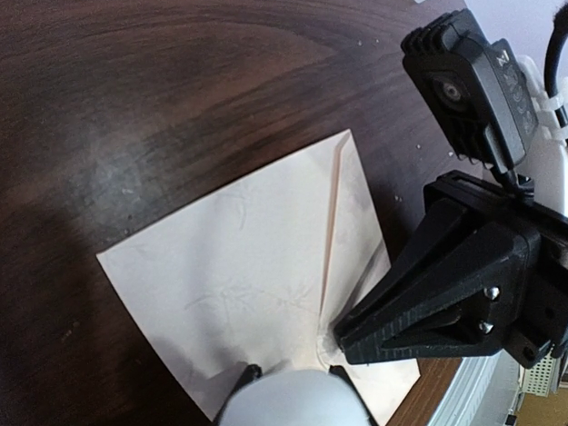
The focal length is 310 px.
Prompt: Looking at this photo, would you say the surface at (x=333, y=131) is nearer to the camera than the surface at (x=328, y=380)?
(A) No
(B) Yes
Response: A

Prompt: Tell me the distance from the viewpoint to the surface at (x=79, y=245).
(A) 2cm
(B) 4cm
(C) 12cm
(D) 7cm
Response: D

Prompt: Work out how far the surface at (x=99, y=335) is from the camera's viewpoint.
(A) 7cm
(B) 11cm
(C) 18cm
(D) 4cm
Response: A

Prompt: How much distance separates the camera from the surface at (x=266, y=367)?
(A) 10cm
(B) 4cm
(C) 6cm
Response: A

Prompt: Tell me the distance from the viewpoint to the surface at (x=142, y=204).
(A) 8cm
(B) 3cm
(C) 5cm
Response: A

